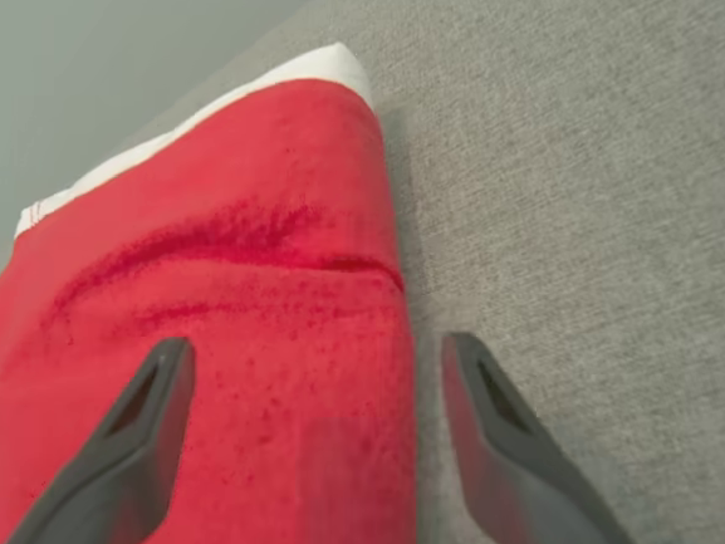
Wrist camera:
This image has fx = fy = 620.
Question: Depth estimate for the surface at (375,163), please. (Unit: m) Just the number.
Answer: 0.168

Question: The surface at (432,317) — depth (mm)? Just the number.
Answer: 158

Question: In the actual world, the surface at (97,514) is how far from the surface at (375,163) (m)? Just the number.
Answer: 0.119

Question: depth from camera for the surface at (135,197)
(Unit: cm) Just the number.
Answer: 17.1

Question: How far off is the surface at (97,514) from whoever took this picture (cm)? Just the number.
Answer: 7.0

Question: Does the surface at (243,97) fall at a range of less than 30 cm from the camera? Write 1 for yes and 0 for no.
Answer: 1

